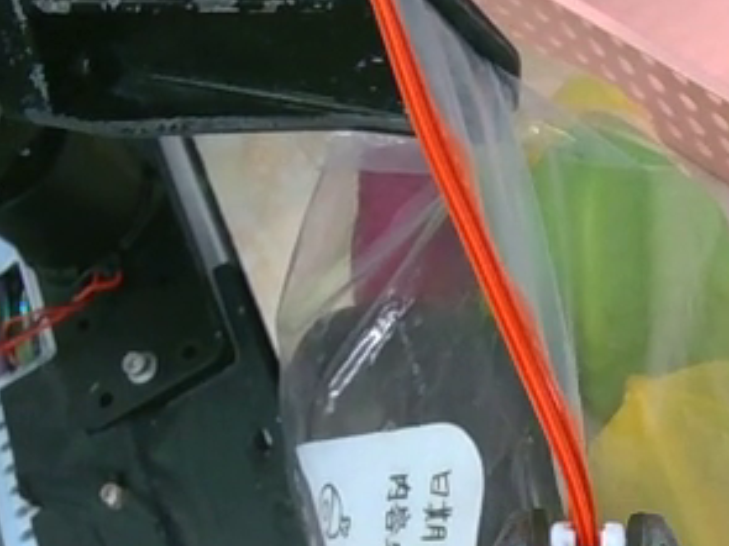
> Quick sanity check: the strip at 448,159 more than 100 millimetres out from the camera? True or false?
True.
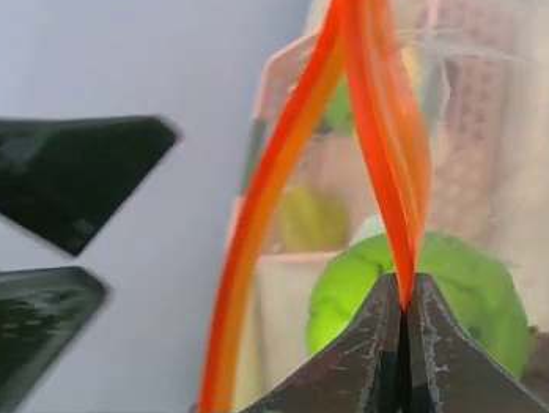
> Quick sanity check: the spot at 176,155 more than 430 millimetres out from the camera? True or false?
True.
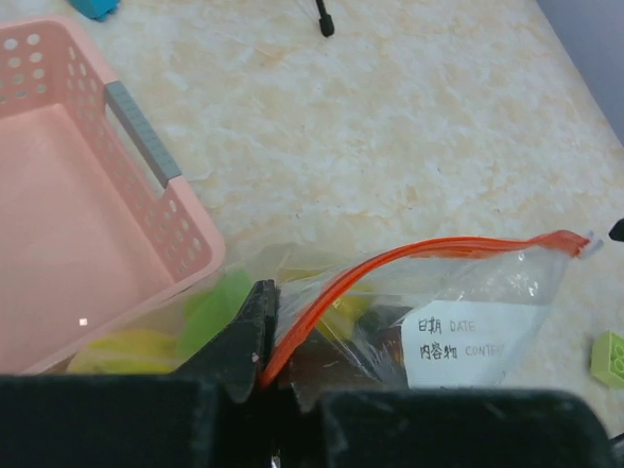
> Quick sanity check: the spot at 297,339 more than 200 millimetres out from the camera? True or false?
False.
